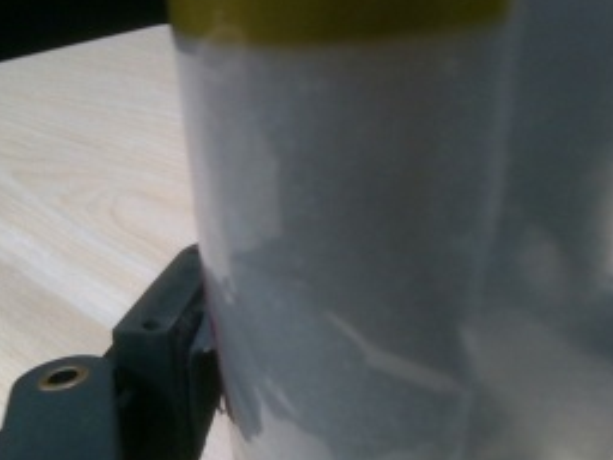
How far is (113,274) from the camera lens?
0.241 m

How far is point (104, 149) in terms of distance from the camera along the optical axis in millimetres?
360

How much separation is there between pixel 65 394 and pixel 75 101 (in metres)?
0.435

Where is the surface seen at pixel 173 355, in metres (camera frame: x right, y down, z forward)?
(-0.017, 0.016, 0.068)

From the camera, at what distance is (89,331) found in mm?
210

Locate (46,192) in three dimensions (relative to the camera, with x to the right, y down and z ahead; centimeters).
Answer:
(-15.0, -2.2, 31.5)

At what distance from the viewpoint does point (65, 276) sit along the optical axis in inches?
9.52

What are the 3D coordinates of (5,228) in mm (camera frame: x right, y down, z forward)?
(-156, -1, 283)

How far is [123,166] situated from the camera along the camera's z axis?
13.28 inches

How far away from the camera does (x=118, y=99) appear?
445 mm

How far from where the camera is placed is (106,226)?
0.908 feet

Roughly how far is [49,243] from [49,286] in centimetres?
3.8

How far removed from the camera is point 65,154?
0.359m

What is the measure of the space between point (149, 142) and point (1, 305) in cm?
16.7

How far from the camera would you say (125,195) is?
11.98 inches
